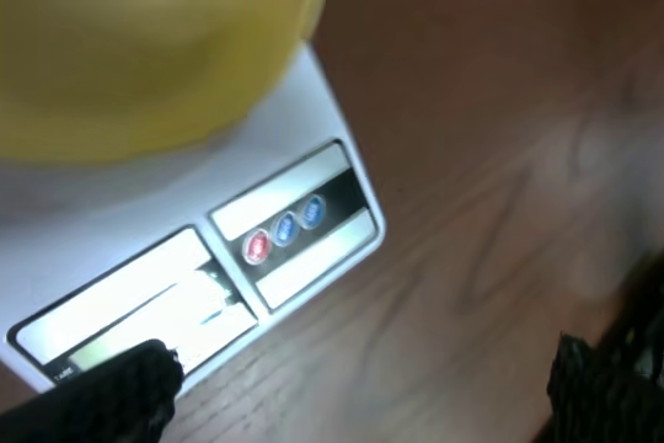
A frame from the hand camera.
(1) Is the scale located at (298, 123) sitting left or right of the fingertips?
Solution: Relative to the end effector, the scale located at (298, 123) falls on the left.
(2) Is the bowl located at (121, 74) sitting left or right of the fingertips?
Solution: Relative to the end effector, the bowl located at (121, 74) falls on the left.
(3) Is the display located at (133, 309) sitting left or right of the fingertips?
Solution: Relative to the end effector, the display located at (133, 309) falls on the left.
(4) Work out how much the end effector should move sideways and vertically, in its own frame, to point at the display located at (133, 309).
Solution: In the end effector's frame, pointing the fingers straight at the display located at (133, 309) calls for a shift of 0.087 meters to the left and 0.023 meters down.
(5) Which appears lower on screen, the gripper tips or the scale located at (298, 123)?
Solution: In the photo, the gripper tips appear lower than the scale located at (298, 123).
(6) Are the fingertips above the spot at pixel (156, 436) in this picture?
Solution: Yes.
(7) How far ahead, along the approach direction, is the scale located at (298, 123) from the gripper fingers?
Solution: Along the tool axis, the scale located at (298, 123) sits beyond the tool tip by 0.102 meters.
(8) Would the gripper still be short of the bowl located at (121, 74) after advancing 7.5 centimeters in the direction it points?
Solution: No.
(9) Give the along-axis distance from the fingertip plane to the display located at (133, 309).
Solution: To be level with the display located at (133, 309), the gripper must still advance 0.048 meters.
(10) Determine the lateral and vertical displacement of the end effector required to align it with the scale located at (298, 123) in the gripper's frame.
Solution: The in-plane displacement from the gripper axis to the scale located at (298, 123) amounts to 0.029 meters to the left and 0.034 meters up.
